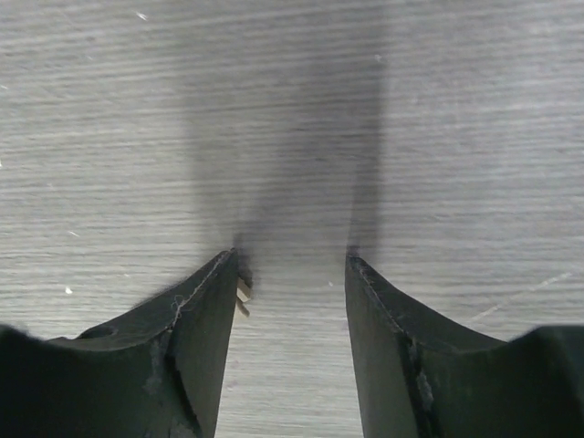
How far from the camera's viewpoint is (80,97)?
131mm

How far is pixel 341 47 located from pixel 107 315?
6.01 inches

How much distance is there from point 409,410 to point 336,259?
3.40 inches

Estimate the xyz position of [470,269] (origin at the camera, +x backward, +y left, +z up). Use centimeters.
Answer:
(-14.6, -6.7, -1.9)

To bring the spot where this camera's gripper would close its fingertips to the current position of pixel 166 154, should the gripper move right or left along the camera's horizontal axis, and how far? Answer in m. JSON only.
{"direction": "left", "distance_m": 0.043}

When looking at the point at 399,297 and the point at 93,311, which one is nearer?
the point at 399,297

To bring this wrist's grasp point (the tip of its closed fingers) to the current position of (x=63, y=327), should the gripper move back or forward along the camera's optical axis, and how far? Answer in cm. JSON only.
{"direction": "forward", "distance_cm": 4.0}

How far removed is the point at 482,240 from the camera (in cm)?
13.9

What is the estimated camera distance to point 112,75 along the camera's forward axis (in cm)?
12.6

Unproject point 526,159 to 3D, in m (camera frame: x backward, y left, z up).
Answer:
(-0.123, -0.074, 0.019)

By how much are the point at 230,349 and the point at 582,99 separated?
164 mm

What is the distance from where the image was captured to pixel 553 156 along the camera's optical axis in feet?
0.40

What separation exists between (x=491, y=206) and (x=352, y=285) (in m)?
0.05

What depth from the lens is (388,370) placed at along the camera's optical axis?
8.0cm

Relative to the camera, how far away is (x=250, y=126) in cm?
12.9

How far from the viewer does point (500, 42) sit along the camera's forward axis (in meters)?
0.11

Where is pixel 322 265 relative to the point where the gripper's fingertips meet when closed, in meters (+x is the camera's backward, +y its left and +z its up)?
(-0.003, -0.013, 0.000)

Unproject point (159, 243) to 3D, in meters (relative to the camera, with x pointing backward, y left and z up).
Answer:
(-0.157, 0.053, -0.010)

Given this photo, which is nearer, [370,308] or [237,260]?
[370,308]

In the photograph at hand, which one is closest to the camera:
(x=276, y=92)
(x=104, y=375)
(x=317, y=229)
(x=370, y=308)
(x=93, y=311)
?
(x=104, y=375)

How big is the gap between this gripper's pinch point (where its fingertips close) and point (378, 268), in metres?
0.03

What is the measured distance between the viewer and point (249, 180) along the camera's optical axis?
0.455 feet

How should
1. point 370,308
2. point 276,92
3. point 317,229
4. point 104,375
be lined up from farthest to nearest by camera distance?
point 317,229 > point 276,92 > point 370,308 > point 104,375

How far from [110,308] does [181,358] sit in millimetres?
117

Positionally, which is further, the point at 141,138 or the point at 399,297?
the point at 141,138

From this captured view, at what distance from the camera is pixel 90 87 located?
12.9cm
